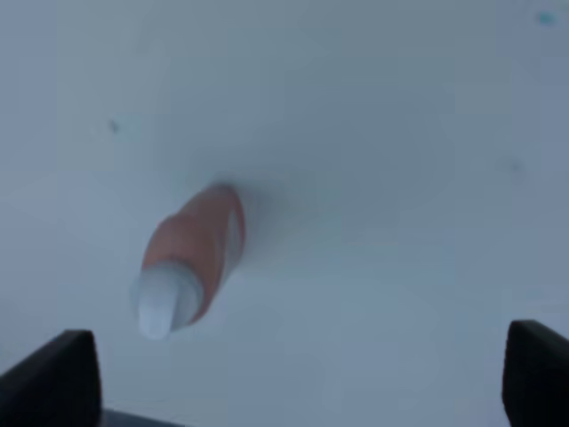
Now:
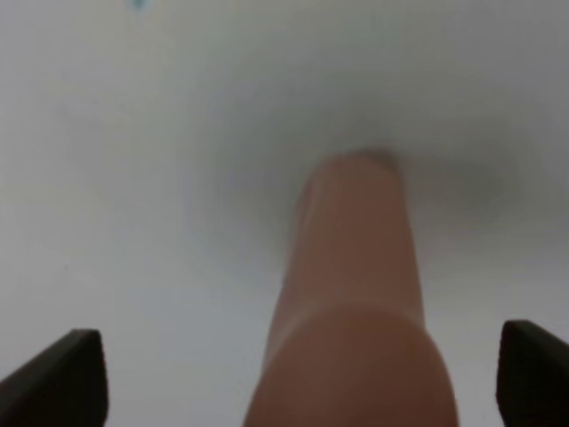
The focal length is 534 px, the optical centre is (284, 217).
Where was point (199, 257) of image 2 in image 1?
[139, 263]
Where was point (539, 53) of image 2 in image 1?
[277, 159]
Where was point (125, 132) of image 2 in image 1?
[102, 203]
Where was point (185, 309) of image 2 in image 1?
[133, 293]
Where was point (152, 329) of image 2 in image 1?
[117, 307]
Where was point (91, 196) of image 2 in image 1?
[86, 235]
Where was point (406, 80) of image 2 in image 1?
[225, 172]
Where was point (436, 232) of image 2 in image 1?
[249, 240]
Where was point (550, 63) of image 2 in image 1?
[283, 162]
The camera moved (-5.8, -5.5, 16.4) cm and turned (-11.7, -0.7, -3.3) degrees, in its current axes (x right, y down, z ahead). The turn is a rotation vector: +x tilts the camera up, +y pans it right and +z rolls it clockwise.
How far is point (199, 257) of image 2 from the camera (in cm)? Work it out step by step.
Same point in image 1: (139, 263)
Lens distortion: small
With the camera's turn undone = (139, 263) rotated by (11.7, 0.7, 3.3) degrees = (146, 145)
Parallax in y = 145 − 257 = -112 px
Pixels from centre = 145 − 217 = -72 px
Depth = (focal length × move down − pixels from centre × move ahead) / parallax = (534 × (-5.5) − (-72) × 16.4) / (-112) = (-2937 − (-1180.8)) / (-112) = -1756.2 / (-112) = 15.7 cm
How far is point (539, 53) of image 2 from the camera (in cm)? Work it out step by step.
Same point in image 1: (277, 159)
Lens distortion: small
With the camera's turn undone = (277, 159) rotated by (11.7, 0.7, 3.3) degrees = (290, 44)
Parallax in x = 290 − 539 = -249 px
Pixels from centre = 290 − 284 = 6 px
Depth = (focal length × move right − pixels from centre × move ahead) / parallax = (534 × (-5.8) − 6 × 16.4) / (-249) = (-3097.2 − 98.4) / (-249) = -3195.6 / (-249) = 12.8 cm
